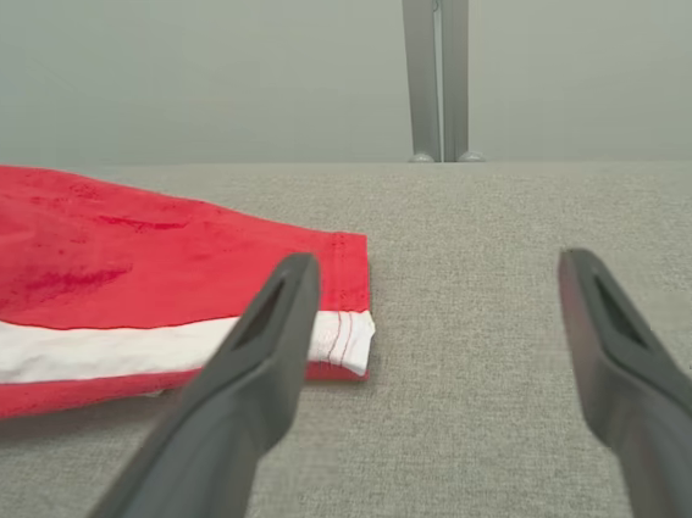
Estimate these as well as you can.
- What's the depth to the point at (48, 137)?
- The depth of the point at (48, 137) is 0.890 m.
- Estimate how far the point at (588, 26) lies from the point at (232, 488) in the physical scene.
- The real-world distance between the point at (232, 488) and the point at (588, 26) is approximately 0.726 m.
- Depth of the point at (588, 26) from the viewer?
- The camera is separated from the point at (588, 26) by 0.664 m.
- What depth does the camera see the point at (348, 358) at?
- The point at (348, 358) has a depth from the camera of 0.267 m.
- The point at (358, 503): less than 0.4 m from camera?
- Yes.
- Which is closer to the camera if you compare the point at (507, 273) and the point at (232, 488)?
- Between the point at (507, 273) and the point at (232, 488), the one closer to the camera is the point at (232, 488).
- What is the depth value of the point at (391, 257)?
- The point at (391, 257) has a depth from the camera of 0.362 m.
